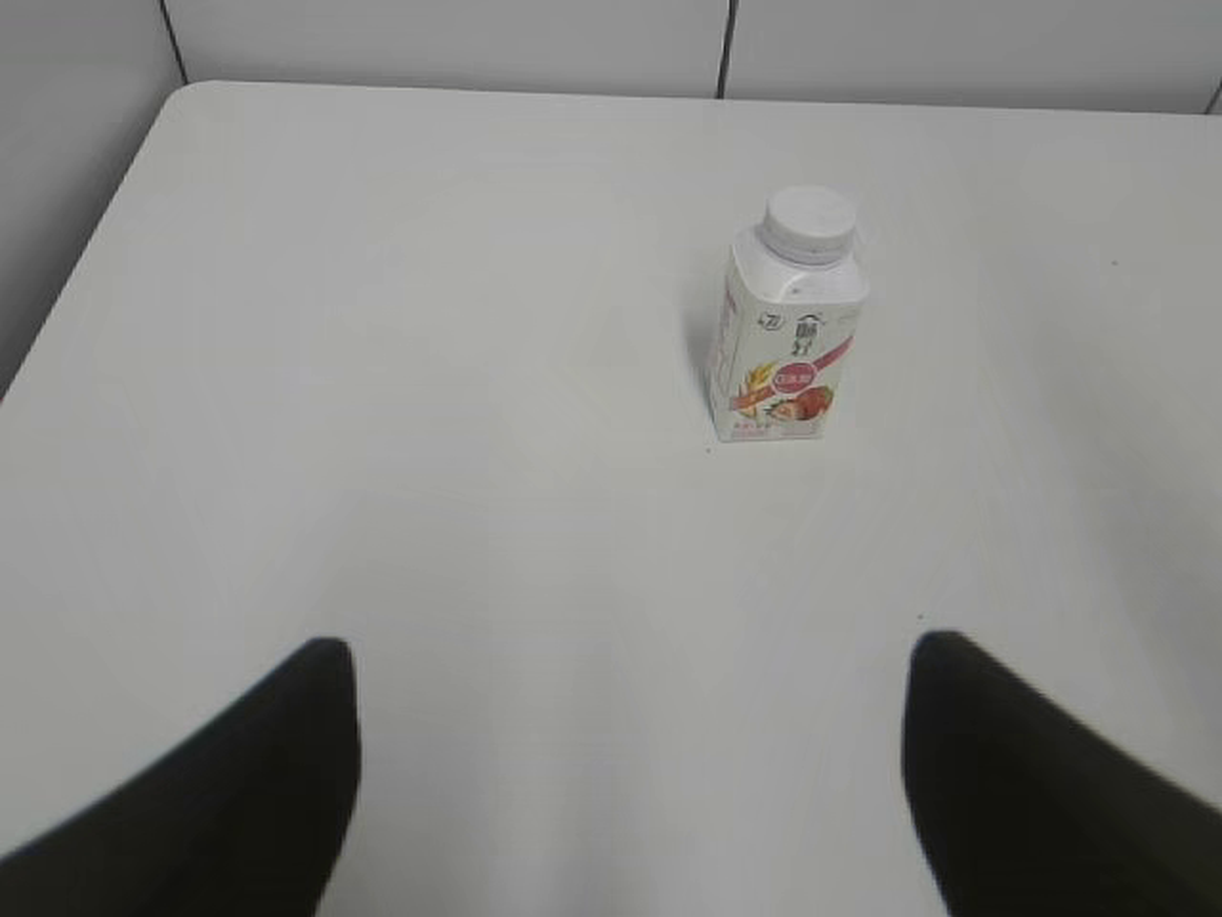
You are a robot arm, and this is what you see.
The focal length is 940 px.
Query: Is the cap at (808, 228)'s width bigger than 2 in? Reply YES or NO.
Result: NO
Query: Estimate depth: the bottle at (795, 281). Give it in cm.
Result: About 35.9 cm from the camera.
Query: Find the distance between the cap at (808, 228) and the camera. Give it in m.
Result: I'd estimate 0.348 m.
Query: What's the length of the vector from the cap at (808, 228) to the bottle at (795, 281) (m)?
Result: Roughly 0.021 m.
